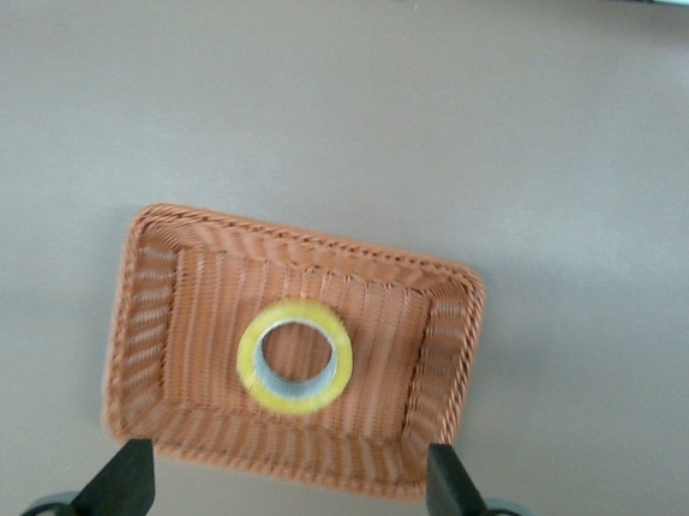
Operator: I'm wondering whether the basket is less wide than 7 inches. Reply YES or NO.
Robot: NO
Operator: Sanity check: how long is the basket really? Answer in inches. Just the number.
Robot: 13.6
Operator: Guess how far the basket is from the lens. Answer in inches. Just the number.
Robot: 18.6
